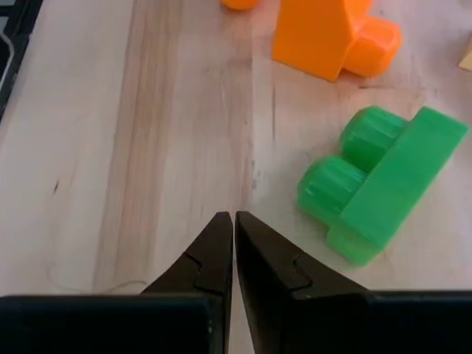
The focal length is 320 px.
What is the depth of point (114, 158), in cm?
16.4
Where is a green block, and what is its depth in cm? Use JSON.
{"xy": [363, 187], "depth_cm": 12.1}
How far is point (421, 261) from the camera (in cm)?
13.5
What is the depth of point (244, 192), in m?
0.152
